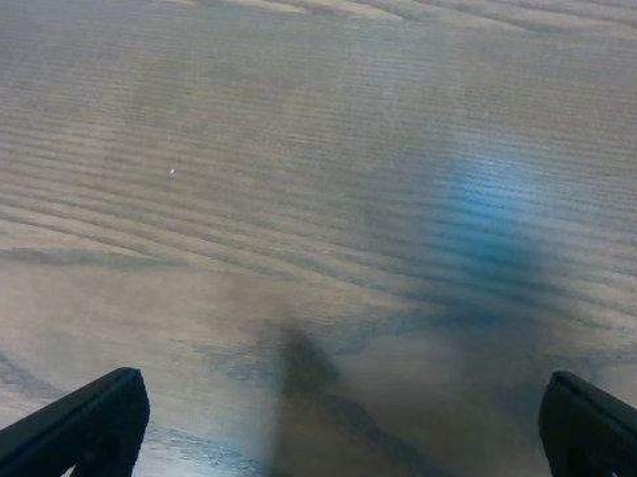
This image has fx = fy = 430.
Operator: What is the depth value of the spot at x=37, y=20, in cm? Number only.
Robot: 30.4
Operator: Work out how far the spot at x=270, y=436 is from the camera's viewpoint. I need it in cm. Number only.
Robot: 16.9
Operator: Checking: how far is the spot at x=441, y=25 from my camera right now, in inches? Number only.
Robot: 10.3
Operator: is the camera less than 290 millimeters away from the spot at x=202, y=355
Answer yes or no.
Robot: yes
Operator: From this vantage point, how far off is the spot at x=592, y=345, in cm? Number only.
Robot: 16.9
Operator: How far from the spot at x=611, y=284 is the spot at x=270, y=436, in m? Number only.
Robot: 0.157
